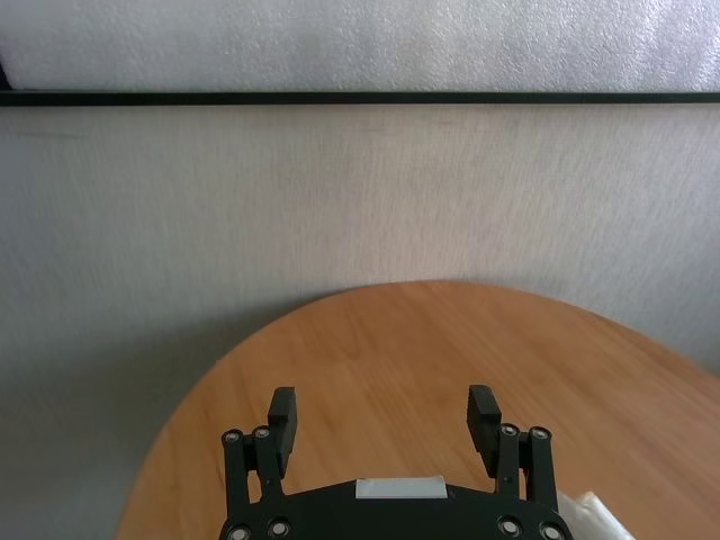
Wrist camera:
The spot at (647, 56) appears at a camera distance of 17.8 in.
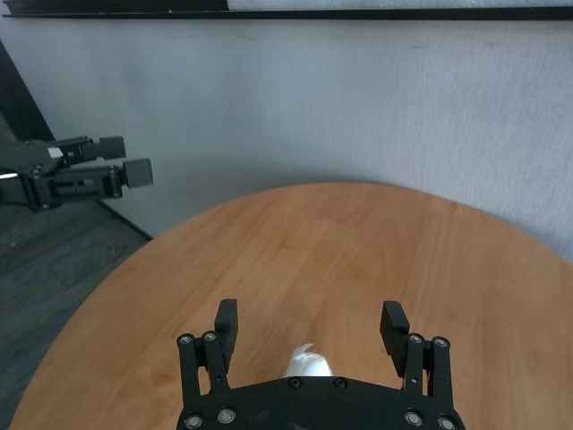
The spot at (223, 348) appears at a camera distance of 5.5 in.
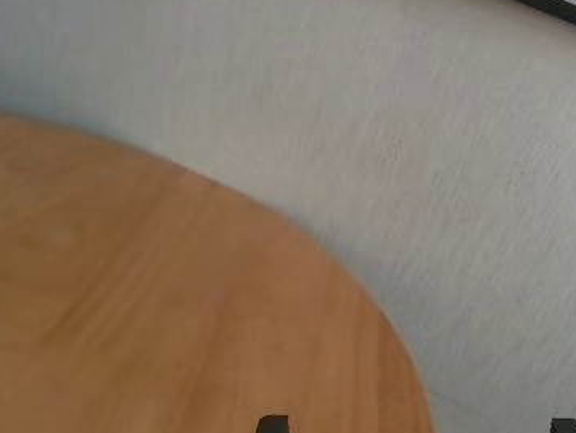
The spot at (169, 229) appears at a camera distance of 20.1 in.
